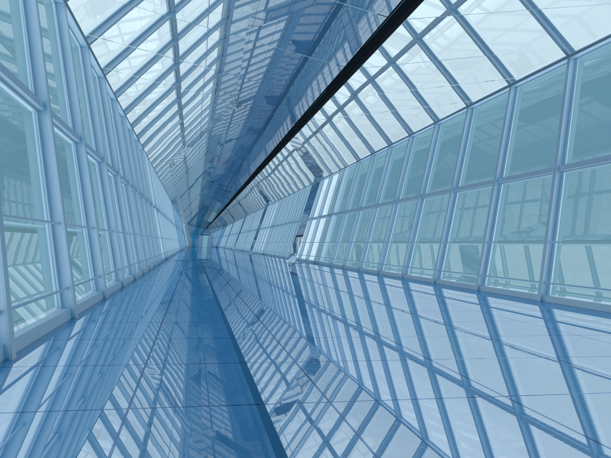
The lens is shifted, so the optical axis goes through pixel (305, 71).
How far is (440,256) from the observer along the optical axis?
12.3 metres

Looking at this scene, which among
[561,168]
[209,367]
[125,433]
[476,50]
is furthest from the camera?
[561,168]

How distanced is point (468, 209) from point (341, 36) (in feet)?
105

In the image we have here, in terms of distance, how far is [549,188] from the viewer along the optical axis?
4042 cm

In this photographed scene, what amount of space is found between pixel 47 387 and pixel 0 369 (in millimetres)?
599

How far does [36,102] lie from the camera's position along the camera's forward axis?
5.50 meters

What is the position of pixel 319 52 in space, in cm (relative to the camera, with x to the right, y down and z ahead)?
(22, -31, 794)

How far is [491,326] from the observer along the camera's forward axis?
542cm

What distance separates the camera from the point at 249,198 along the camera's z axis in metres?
35.5

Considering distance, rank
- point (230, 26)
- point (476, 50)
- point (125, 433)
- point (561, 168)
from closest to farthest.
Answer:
1. point (125, 433)
2. point (230, 26)
3. point (476, 50)
4. point (561, 168)

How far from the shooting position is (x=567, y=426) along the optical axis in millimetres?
2365

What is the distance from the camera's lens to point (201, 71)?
33.1 feet

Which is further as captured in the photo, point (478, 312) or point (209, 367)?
point (478, 312)

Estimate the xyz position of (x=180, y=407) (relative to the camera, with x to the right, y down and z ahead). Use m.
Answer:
(-0.62, 1.66, 2.49)

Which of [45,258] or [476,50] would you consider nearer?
[476,50]

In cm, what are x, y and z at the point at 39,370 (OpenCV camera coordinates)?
(-165, 185, 312)

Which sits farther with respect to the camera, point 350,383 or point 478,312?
point 478,312

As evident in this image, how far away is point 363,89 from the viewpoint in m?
9.83

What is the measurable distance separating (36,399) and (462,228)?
117ft

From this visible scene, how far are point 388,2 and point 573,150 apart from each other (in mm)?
43643

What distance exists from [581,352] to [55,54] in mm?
28301

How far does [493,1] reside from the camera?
6394mm

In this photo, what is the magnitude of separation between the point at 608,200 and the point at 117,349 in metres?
47.6
